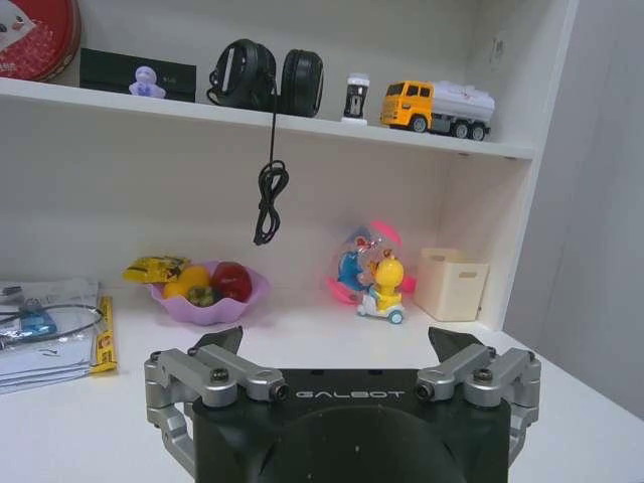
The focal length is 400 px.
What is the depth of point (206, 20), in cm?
68.3
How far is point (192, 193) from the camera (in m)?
0.76
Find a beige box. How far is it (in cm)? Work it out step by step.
Location: (450, 285)
Opposite edges: (419, 279), (483, 293)
Apparent size = sqrt((483 - 419)^2 + (293 - 279)^2) = 66 px
Actual size ≈ 12.5 cm
Depth = focal length * actual size / apparent size = 400 * 12.5 / 66 = 75.8 cm
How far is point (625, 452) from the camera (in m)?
0.44
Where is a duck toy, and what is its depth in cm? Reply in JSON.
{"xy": [381, 287], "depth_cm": 73.5}
